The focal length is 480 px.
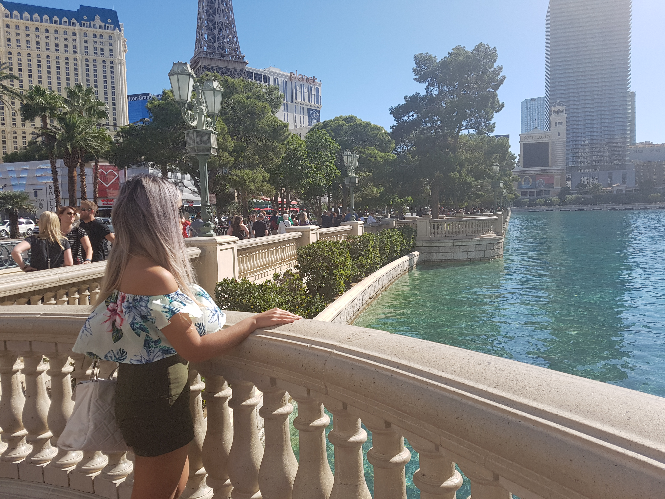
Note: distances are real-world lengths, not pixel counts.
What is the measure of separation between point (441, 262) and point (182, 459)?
71.9 feet

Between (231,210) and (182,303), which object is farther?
(231,210)

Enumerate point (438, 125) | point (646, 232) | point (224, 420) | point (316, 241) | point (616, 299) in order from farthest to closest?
1. point (646, 232)
2. point (438, 125)
3. point (616, 299)
4. point (316, 241)
5. point (224, 420)

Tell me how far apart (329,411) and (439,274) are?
60.0 ft

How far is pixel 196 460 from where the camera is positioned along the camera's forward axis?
2330mm

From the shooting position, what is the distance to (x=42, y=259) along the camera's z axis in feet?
19.0

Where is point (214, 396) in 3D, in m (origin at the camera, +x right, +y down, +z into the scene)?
(-0.56, 0.69, 2.25)

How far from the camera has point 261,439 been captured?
5.09 meters

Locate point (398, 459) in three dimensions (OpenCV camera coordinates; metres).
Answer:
(0.23, 0.74, 1.69)

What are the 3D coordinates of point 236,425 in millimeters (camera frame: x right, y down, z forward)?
(-440, 808, 2184)

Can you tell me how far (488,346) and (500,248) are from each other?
15.7 m

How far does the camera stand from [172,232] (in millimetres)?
1920

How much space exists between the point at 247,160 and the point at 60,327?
3217 centimetres

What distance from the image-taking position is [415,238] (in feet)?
77.2

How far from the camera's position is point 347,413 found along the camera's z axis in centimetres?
179

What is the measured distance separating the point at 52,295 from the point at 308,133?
47.4 m

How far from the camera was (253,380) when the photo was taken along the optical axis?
208cm

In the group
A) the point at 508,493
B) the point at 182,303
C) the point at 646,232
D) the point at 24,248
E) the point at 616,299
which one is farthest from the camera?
the point at 646,232

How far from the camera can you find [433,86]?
31.5 meters

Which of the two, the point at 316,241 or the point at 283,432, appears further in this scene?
the point at 316,241

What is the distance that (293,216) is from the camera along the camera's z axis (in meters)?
31.8

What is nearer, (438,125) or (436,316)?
(436,316)

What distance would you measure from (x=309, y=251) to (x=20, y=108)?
3225 cm
